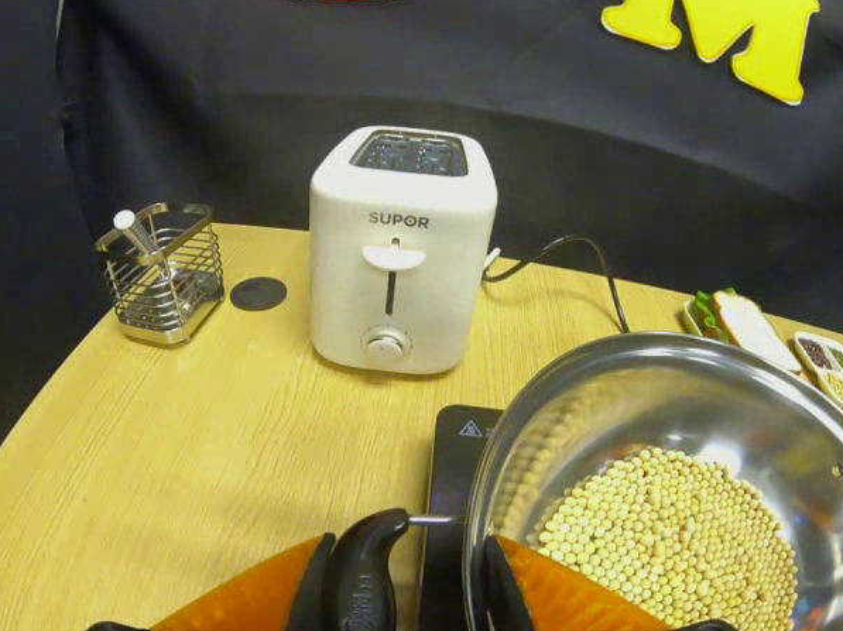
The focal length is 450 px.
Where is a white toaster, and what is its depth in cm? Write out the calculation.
Position in the image: (404, 181)
Edges: (311, 241), (485, 258)
Size in the image = √((485 - 311)² + (258 - 241)²) = 175 px
Real size ≈ 10.7 cm
Distance = focal length × real size / size in the image = 450 × 10.7 / 175 = 27.5 cm
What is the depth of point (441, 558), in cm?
18.5
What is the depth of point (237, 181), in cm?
50.2
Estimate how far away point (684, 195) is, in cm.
50.9
